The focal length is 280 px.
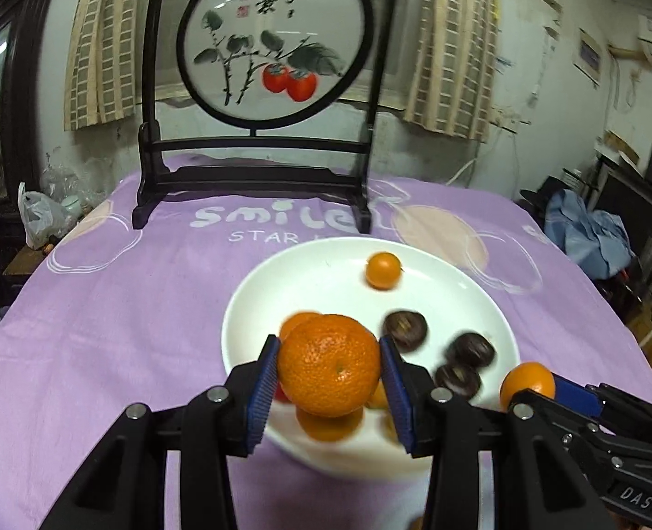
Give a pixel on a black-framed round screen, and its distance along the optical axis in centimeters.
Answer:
(273, 50), 29.3 centimeters

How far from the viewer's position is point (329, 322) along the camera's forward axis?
0.111m

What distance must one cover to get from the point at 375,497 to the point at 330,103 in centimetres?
40.7

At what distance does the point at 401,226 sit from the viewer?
1.357ft

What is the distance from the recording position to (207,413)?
65mm

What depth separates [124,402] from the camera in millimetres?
155

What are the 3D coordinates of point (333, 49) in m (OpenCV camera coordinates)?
(0.009, -0.269, 0.279)

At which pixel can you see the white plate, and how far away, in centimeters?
(310, 280), 28.6 centimeters

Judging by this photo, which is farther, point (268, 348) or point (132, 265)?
point (132, 265)

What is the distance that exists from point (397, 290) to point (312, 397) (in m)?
0.213

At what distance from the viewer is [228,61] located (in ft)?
1.019

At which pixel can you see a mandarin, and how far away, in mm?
(328, 366), 101 mm

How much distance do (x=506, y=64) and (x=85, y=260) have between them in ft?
4.690

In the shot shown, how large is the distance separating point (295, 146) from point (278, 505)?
415 millimetres

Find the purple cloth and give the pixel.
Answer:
(98,326)

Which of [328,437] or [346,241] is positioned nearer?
[328,437]

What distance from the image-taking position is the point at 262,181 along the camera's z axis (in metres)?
0.416

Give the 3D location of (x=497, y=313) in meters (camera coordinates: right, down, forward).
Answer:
(0.170, 0.047, 0.240)

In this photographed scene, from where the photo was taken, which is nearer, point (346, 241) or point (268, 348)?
point (268, 348)

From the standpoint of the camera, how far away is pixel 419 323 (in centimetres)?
23.1

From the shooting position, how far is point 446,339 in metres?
0.247
